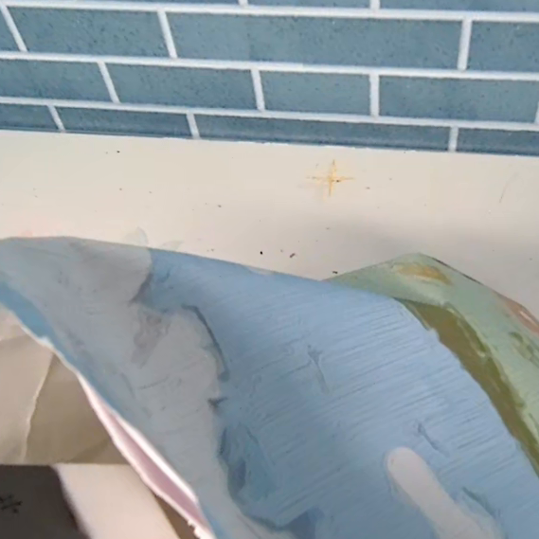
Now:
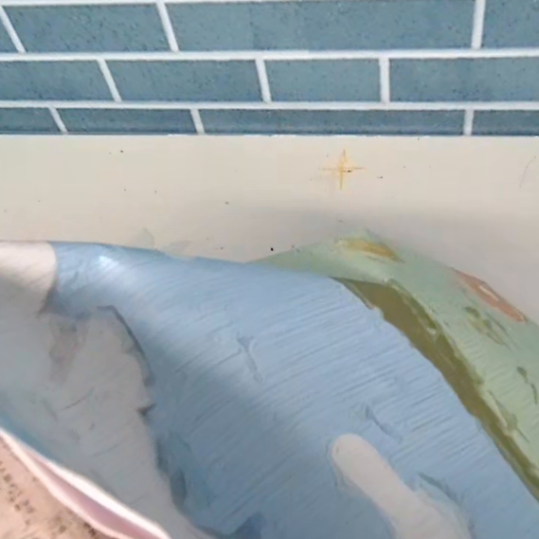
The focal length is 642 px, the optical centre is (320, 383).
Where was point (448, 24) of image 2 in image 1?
[436, 45]
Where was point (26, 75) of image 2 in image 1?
[26, 73]
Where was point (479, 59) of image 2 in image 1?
[465, 79]
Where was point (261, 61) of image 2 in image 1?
[257, 71]
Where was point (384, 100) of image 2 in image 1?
[373, 114]
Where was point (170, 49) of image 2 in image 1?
[169, 56]
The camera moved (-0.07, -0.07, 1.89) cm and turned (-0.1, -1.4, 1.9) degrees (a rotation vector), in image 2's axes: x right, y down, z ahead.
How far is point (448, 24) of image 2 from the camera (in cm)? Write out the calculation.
In image 1: (436, 45)
Lens distortion: small, but non-square pixels can throw off triangulation
Depth ≈ 41.3 cm
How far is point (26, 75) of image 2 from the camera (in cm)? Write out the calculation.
In image 1: (26, 73)
Lens distortion: small, but non-square pixels can throw off triangulation
Depth ≈ 49.2 cm
